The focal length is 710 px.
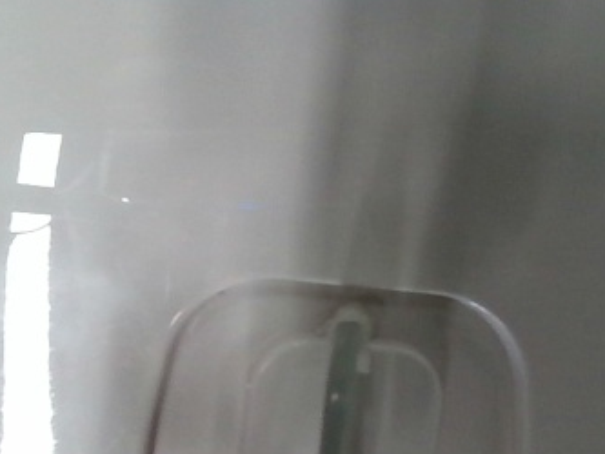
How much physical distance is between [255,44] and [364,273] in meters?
0.06

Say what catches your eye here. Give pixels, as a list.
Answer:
- upright clear handle (342, 445)

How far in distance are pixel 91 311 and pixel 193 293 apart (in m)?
0.02

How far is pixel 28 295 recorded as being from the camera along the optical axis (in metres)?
0.16

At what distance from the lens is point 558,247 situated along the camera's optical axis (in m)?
0.17

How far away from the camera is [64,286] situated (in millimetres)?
158

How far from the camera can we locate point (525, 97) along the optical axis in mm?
162

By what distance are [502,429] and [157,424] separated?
0.08m

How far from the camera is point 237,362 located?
15.6cm

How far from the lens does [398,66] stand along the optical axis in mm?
159

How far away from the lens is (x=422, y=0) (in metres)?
0.16

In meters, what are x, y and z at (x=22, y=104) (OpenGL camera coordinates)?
(-0.062, 0.027, -0.161)

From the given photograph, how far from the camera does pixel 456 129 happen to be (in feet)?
0.52

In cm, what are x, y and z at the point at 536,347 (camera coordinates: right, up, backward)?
(5.7, -2.9, -16.7)

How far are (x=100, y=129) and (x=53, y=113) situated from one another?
0.01m
